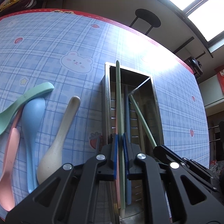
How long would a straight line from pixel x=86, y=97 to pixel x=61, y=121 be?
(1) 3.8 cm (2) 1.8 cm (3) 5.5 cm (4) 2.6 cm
3
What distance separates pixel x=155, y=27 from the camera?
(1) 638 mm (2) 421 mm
1
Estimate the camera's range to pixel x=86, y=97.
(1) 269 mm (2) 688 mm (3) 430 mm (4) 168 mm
4
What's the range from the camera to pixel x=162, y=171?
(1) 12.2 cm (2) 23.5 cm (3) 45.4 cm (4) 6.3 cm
4
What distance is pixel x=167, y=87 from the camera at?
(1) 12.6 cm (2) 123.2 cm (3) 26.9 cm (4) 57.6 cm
3
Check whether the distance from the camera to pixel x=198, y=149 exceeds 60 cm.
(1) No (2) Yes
1
